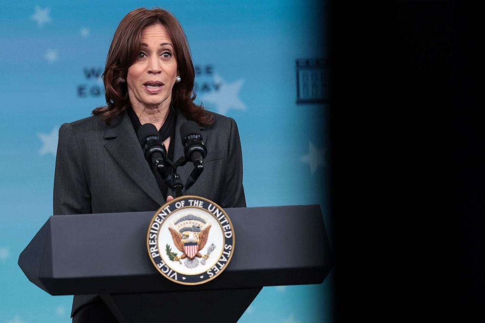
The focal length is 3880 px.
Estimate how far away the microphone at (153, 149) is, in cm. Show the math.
Edge pixels: (145, 123), (160, 169)
Actual size parallel to the image plane ≈ 9.9 cm
Size in the image = √((160 − 145)² + (169 − 123)²) = 48 px
Distance from the camera = focal length × actual size / size in the image = 3880 × 9.9 / 48 = 800.2 cm
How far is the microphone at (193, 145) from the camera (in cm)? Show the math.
Edge pixels: (190, 121), (198, 169)
Actual size parallel to the image plane ≈ 10.1 cm
Size in the image = √((198 − 190)² + (169 − 121)²) = 49 px
Distance from the camera = focal length × actual size / size in the image = 3880 × 10.1 / 49 = 799.8 cm
